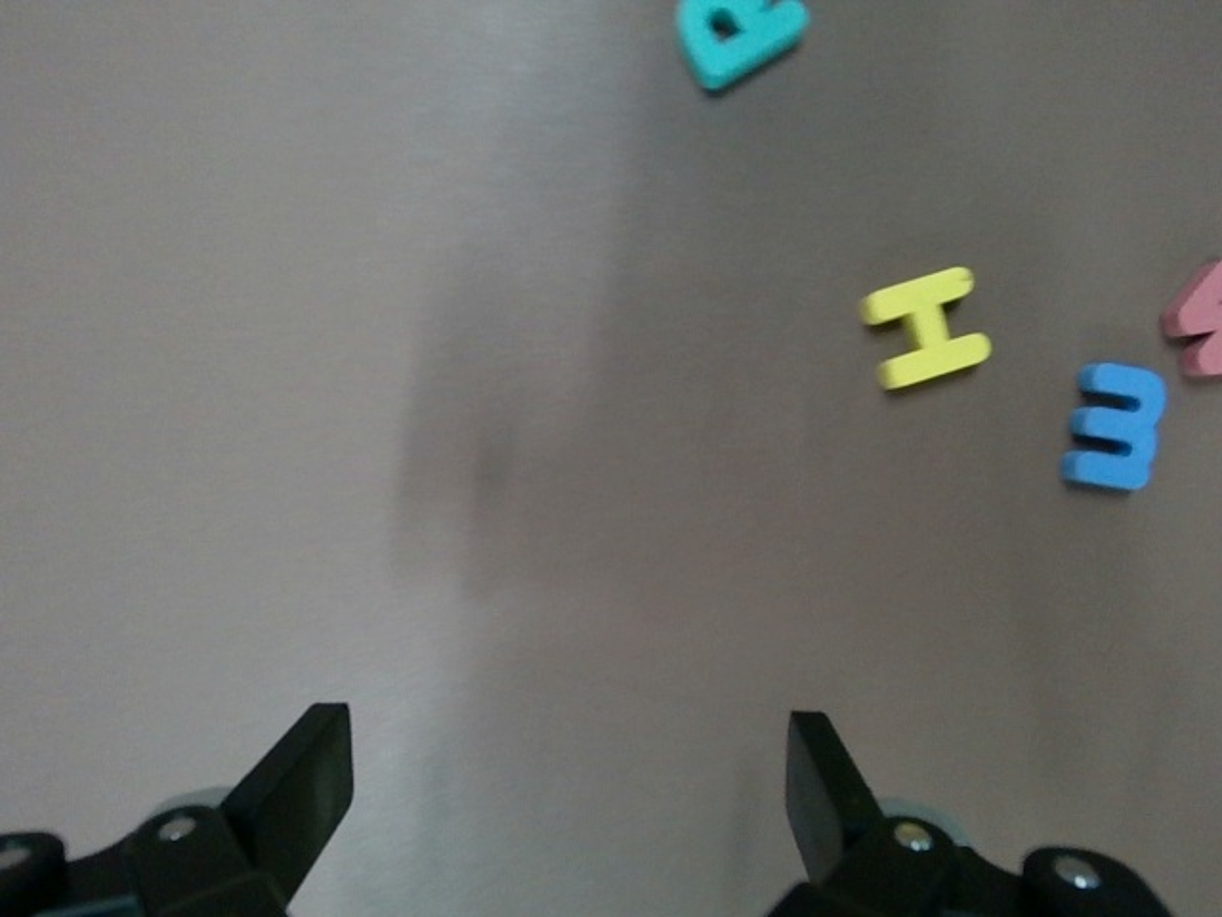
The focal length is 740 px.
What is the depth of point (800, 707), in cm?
23.0
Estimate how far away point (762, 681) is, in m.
0.229
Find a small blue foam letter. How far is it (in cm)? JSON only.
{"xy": [732, 37], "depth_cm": 21.0}
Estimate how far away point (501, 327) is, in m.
0.216
